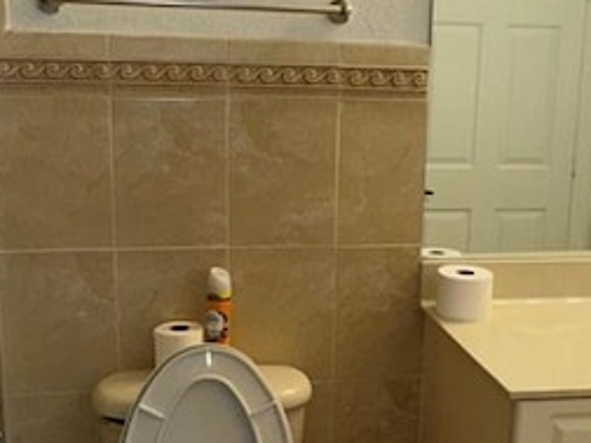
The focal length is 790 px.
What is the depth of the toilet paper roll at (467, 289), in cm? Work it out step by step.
Opposite edges: (464, 264), (464, 323)
Real size: about 13.1 cm
Size in the image = 323 - 264 = 59 px
Depth = focal length * real size / size in the image = 790 * 13.1 / 59 = 175.4 cm
